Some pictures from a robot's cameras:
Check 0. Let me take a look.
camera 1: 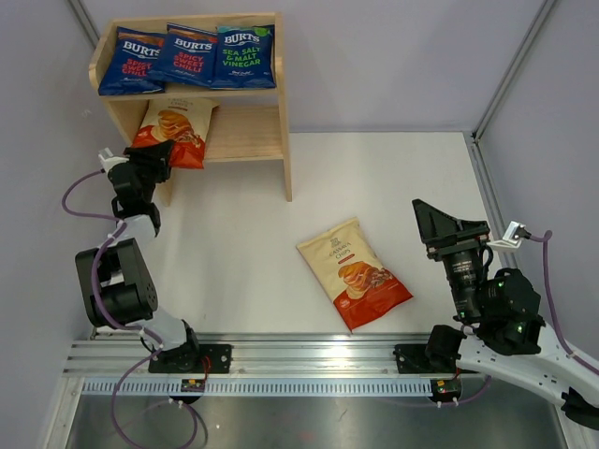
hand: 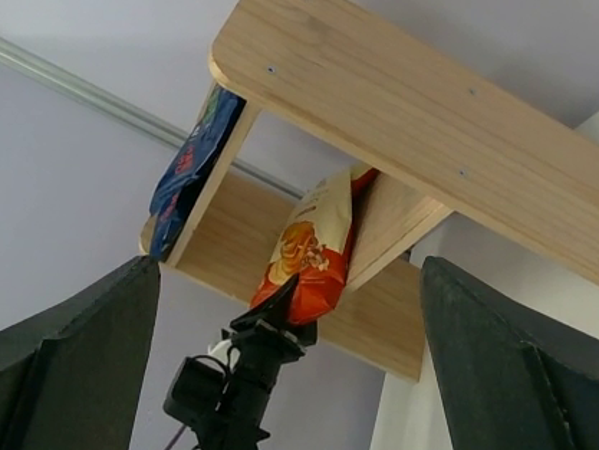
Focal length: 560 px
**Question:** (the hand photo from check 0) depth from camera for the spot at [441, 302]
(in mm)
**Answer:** Roughly 133 millimetres from the viewpoint.

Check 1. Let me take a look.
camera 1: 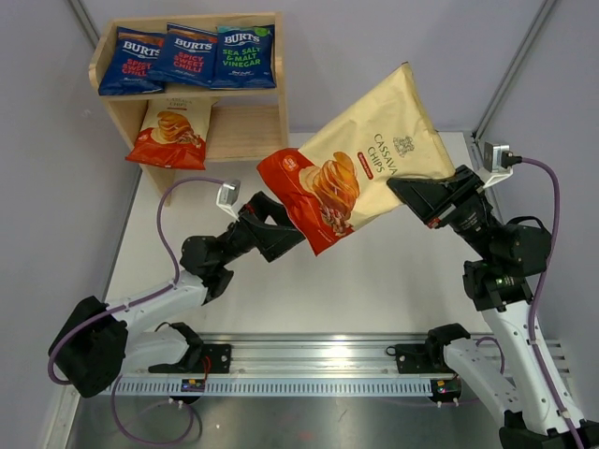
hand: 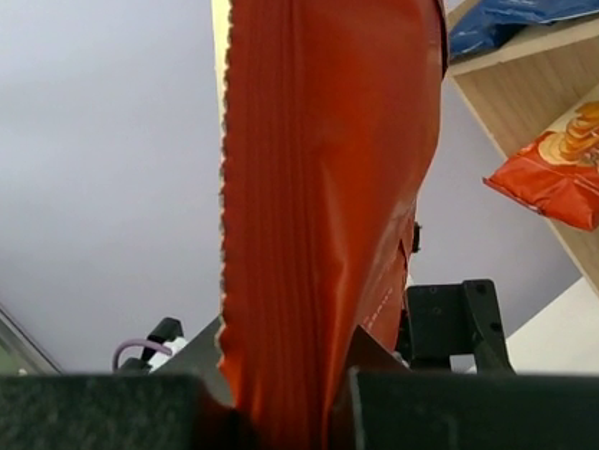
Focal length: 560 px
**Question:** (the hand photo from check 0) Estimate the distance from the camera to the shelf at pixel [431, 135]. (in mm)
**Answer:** Its depth is about 565 millimetres.

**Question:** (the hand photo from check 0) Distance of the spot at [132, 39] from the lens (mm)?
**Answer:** Close to 905 millimetres.

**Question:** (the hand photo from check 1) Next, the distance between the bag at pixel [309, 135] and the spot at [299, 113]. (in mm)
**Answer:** Estimated: 3 millimetres.

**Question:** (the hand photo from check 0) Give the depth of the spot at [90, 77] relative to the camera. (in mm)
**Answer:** Estimated at 1015 millimetres.

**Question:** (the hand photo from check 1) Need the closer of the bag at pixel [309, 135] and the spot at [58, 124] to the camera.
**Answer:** Closer: the bag at pixel [309, 135]

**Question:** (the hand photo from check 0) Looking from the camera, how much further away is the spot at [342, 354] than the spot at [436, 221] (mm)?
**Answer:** Roughly 457 millimetres farther from the camera.

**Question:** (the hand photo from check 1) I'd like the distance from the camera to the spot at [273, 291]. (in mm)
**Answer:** Around 74 millimetres.

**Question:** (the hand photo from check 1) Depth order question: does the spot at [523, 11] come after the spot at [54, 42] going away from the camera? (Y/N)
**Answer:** N

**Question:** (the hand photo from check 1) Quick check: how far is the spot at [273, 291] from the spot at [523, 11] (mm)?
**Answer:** My estimate is 528 millimetres.

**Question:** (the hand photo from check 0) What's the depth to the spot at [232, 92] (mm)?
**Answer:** Somewhere near 509 millimetres.

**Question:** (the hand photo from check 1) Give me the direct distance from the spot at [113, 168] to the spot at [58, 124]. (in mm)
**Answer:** Around 103 millimetres.

